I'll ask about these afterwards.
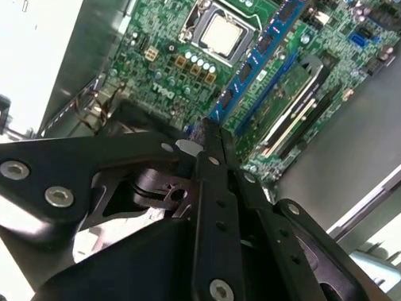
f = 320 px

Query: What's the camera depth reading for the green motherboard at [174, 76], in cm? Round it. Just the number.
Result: 35
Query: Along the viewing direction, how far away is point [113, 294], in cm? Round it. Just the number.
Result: 6
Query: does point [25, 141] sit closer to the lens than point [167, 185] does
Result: Yes
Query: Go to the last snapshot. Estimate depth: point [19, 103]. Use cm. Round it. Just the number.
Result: 22
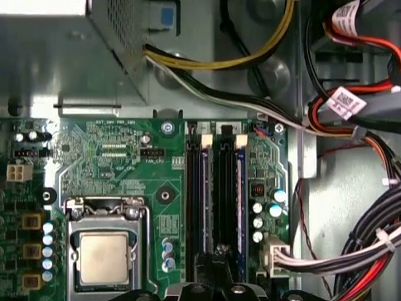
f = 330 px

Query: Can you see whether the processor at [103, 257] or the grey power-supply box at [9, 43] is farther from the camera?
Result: processor
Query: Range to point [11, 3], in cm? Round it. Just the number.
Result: 7
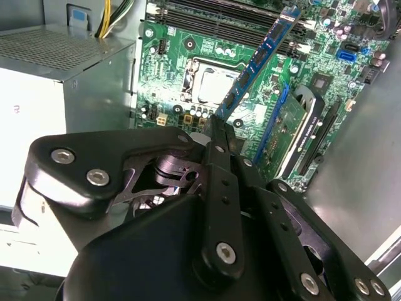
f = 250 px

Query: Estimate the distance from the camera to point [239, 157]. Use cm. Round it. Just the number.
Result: 13
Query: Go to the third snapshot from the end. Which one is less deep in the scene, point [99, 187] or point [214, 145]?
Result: point [99, 187]
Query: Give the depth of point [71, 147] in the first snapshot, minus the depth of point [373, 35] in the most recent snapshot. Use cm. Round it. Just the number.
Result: -12
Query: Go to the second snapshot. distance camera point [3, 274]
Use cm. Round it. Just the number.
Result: 20
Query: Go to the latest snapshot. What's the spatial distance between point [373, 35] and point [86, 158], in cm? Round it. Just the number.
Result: 24
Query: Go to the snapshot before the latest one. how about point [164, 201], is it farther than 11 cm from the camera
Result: Yes
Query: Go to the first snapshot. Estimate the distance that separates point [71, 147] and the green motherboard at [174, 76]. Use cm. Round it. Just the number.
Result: 27
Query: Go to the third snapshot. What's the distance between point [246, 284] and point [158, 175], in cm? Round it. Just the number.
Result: 6
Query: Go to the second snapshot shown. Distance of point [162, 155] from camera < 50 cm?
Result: Yes
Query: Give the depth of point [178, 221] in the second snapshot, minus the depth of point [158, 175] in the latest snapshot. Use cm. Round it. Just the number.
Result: 10
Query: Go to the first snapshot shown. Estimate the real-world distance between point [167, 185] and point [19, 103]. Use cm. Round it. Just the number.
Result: 16
